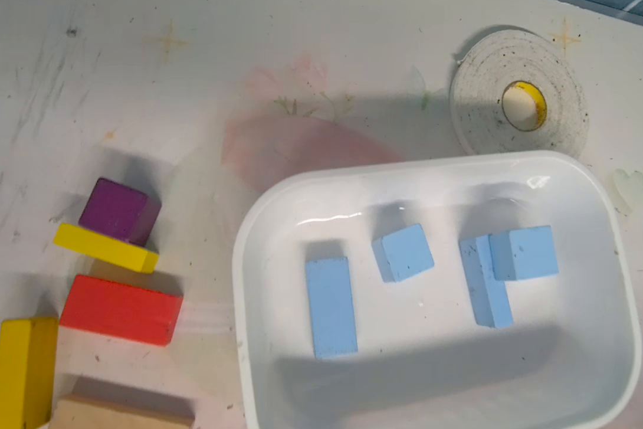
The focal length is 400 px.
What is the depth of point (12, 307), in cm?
23.8
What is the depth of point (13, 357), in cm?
21.5
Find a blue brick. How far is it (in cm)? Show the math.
Pixel: (325, 274)
Endpoints: (310, 310), (353, 305)
Size in the image = sqrt((353 - 310)^2 + (310 - 305)^2) = 43 px
Physical size: about 2.8 cm
Distance from the camera = focal length * physical size / size in the image = 400 * 2.8 / 43 = 26.0 cm
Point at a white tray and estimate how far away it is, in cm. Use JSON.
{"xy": [452, 394], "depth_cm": 28.4}
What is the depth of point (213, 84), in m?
0.284
